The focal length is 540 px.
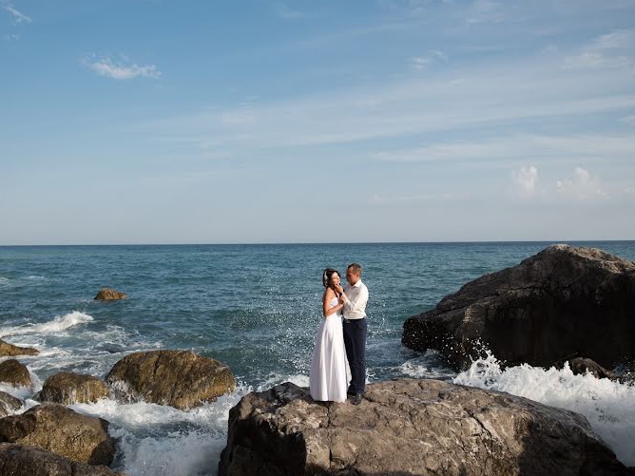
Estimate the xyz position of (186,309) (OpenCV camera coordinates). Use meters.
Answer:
(-7.60, 4.15, 30.94)

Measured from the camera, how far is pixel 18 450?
327 inches

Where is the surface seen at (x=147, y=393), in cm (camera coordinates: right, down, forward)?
(-458, 420, 1440)

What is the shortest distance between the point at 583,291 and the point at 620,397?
18.3 feet

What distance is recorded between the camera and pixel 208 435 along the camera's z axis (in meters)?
11.9

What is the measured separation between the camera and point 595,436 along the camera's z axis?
919 centimetres

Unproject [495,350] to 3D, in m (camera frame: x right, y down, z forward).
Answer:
(5.51, 3.48, 17.07)

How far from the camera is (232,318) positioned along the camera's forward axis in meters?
27.4

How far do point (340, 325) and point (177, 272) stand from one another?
51.7 meters

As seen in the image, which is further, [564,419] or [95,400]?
[95,400]

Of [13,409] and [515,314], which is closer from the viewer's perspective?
[13,409]

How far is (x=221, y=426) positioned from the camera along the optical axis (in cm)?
1273

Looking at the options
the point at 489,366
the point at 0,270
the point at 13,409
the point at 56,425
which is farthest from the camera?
the point at 0,270

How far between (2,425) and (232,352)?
1054 cm

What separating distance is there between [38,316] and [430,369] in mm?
22021

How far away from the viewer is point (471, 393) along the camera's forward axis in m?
9.75

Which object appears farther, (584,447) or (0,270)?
(0,270)

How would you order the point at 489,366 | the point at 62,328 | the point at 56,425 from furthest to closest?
1. the point at 62,328
2. the point at 489,366
3. the point at 56,425

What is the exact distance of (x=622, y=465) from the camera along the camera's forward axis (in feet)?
30.1

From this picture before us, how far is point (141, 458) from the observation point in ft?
35.3

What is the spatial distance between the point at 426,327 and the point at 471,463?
11.8 metres

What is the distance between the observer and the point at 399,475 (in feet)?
25.7

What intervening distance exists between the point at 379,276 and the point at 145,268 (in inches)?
1285
